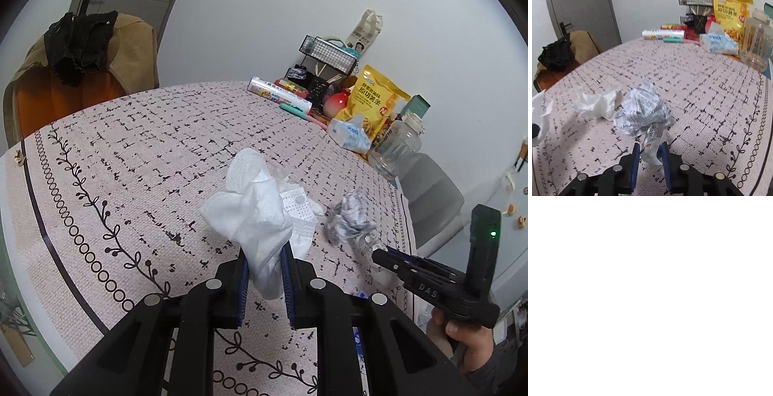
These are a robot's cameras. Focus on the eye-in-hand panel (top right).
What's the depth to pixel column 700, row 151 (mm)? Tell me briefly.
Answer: Looks like 140 millimetres.
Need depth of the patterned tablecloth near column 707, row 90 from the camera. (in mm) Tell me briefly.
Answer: It's roughly 226 millimetres from the lens.
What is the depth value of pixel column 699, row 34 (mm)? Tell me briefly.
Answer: About 613 millimetres.
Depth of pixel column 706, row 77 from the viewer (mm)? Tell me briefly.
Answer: It's about 260 millimetres away.
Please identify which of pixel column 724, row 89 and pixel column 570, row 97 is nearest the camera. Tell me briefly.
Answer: pixel column 724, row 89
